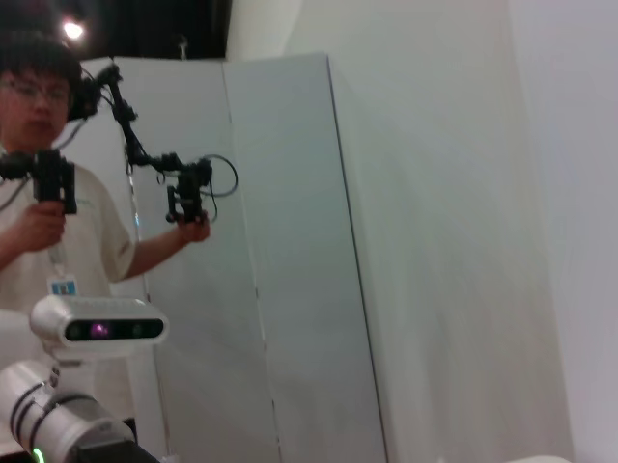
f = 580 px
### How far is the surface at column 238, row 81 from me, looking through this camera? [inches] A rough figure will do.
about 81 in

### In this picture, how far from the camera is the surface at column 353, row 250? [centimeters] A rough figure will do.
about 201 cm

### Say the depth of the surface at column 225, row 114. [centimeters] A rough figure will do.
about 205 cm

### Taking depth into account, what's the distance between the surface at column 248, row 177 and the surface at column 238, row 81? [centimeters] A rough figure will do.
about 35 cm

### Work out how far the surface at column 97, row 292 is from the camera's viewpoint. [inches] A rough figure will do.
about 51 in

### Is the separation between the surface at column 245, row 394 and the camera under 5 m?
yes

